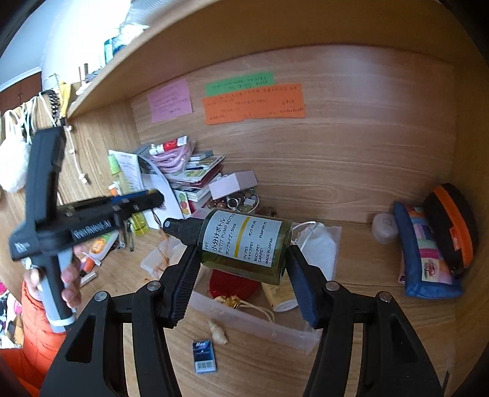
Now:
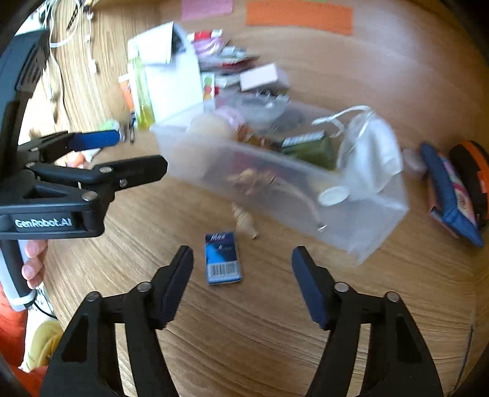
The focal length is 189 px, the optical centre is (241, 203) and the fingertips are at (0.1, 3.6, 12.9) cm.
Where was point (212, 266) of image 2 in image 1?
[198, 363]
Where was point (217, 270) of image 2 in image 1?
[201, 365]
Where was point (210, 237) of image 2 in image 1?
[196, 344]
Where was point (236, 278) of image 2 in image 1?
[213, 370]
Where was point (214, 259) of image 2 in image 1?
[198, 359]
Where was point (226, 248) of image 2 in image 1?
[206, 352]
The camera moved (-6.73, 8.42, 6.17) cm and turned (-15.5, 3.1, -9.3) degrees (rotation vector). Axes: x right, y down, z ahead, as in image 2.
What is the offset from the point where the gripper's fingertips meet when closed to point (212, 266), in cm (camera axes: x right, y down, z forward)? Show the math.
Same point in image 1: (198, 363)
Lens distortion: too large to triangulate
Depth by eye ≈ 14.4 cm
Right of the camera ≈ -2.3 cm
Down from the camera ≈ 5.1 cm
Offset = (right, down, depth) - fingertips = (-2.3, 5.1, 14.4) - (0.1, 3.6, 12.9) = (-2.4, 1.5, 1.5) cm
Is that point where the fingertips would close? maybe
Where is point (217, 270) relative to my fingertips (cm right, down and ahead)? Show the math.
Same point in image 1: (201, 365)
Lens distortion: too large to triangulate
Depth by eye ≈ 14.1 cm
Right of the camera ≈ -1.9 cm
Down from the camera ≈ 5.3 cm
Offset = (right, down, depth) - fingertips = (-1.9, 5.3, 14.1) - (0.1, 3.6, 12.9) = (-2.0, 1.7, 1.2) cm
Is that point where the fingertips would close? no
